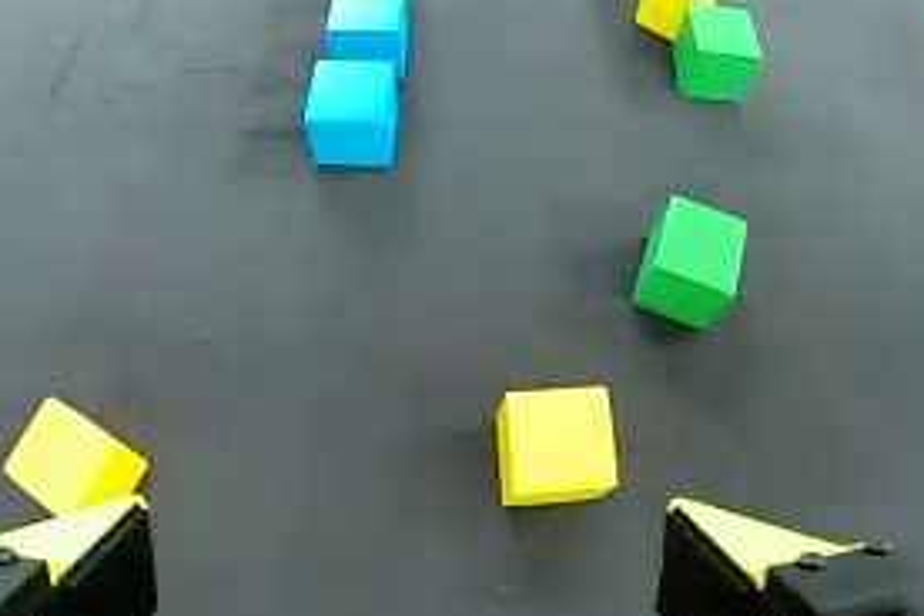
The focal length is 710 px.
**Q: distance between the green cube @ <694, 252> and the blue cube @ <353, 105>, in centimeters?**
Between the green cube @ <694, 252> and the blue cube @ <353, 105>, the distance is 13.0 cm.

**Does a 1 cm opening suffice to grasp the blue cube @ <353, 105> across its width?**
No.

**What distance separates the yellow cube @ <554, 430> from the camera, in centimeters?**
In this image, the depth of the yellow cube @ <554, 430> is roughly 19.4 cm.

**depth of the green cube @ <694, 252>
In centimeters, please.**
By my estimate, the green cube @ <694, 252> is 21.9 cm from the camera.

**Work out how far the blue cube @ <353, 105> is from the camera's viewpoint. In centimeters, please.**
The blue cube @ <353, 105> appears at a camera distance of 25.1 cm.

